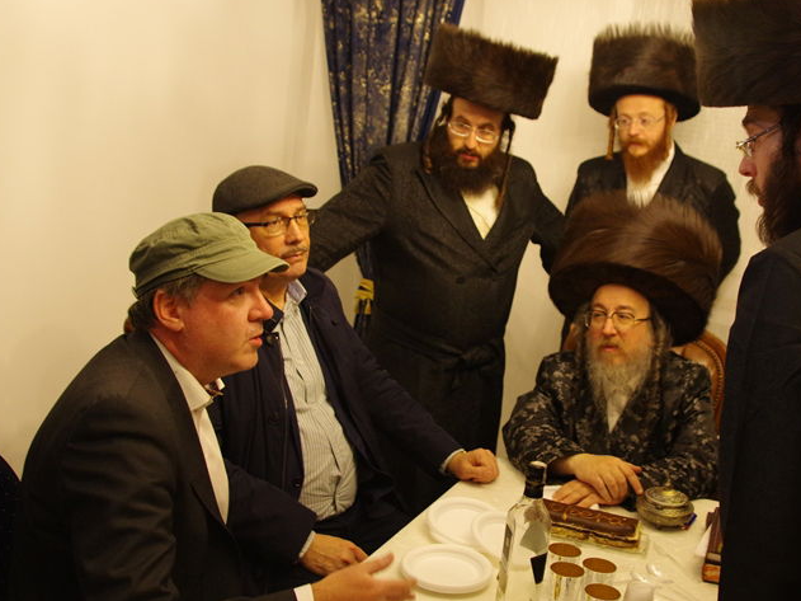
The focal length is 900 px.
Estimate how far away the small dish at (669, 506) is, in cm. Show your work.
Opposite edges: (635, 508), (694, 508)
True size ≈ 13.0 cm
Size in the image = 694 - 635 = 59 px
Distance from the camera = focal length × true size / size in the image = 900 × 13.0 / 59 = 198.3 cm
